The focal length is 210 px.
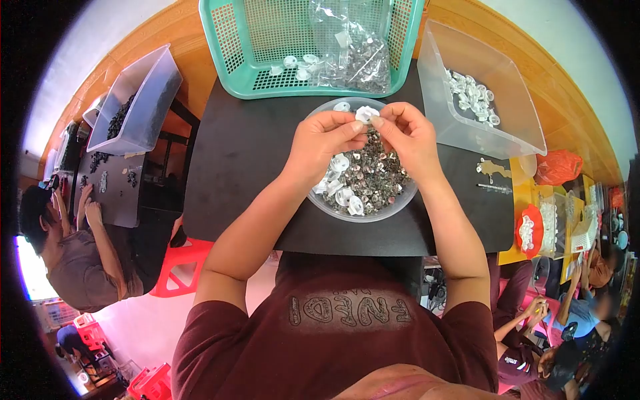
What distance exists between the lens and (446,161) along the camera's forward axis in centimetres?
38.1

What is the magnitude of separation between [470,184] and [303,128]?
0.374 metres

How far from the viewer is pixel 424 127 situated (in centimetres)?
24.0

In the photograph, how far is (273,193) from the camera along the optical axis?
0.273 metres

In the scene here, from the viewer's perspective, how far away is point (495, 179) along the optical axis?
0.379 m

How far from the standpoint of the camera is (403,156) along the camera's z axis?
252 mm

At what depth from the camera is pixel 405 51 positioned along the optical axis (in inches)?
11.12

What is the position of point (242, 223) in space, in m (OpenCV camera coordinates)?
(-0.136, 0.026, 0.290)

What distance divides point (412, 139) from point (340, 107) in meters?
0.173

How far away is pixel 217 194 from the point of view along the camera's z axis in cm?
37.7

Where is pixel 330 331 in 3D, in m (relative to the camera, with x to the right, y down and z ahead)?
(-0.002, 0.157, 0.221)

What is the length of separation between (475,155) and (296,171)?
16.04 inches

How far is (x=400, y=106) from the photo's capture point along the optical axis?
0.790ft

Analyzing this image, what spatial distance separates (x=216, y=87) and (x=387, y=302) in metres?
0.597

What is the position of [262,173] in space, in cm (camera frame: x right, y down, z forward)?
(-13.4, -6.4, 37.8)

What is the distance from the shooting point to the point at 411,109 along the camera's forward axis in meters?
0.236
